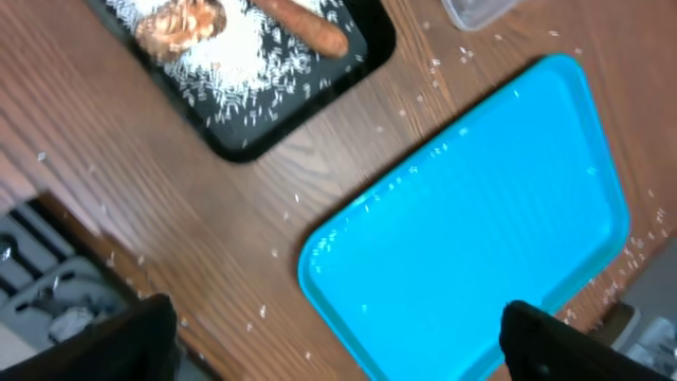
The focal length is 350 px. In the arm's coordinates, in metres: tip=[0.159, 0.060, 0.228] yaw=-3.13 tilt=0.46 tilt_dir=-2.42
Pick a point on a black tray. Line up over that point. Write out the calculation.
Black tray: at (238, 139)
Where the gripper would land: (248, 188)
Gap right in the image: about -0.006 m
Gap up in the image: about 0.044 m
Image right, in the arm's axes = (cos(yaw), sin(yaw)) = (cos(-3.13), sin(-3.13)) = (-1.000, -0.012)
Image up, in the arm's axes = (-sin(yaw), cos(yaw)) = (0.012, -1.000)
Move = gap right * image right + gap up * image up = -0.006 * (-1.000, -0.012) + 0.044 * (0.012, -1.000) = (0.007, -0.044) m
New position = tip + move = (0.159, 0.060) + (0.007, -0.044) = (0.166, 0.016) m
Length of the move = sqrt(0.007^2 + (-0.044)^2) = 0.045 m
Lined up before moving (within 0.02 m)? 0.045 >= 0.02, so no
